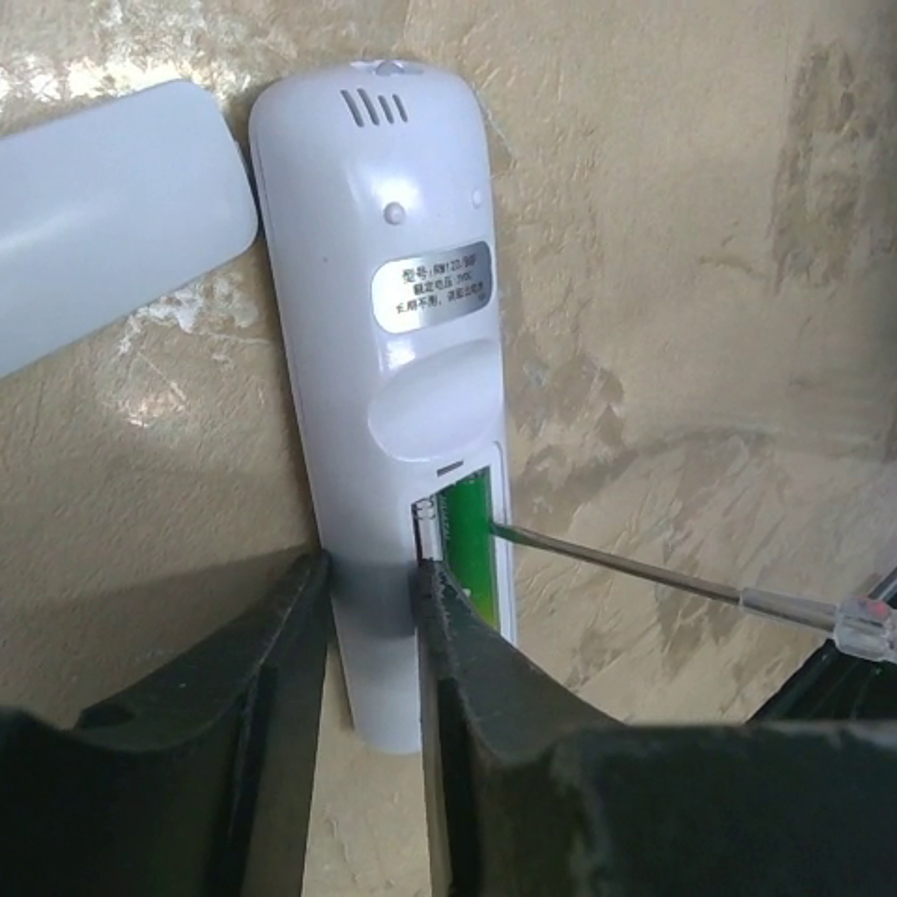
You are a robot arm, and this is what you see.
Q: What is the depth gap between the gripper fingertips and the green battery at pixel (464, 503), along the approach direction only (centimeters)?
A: 1.0cm.
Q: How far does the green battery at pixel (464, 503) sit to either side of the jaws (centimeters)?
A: Right 1.9cm.
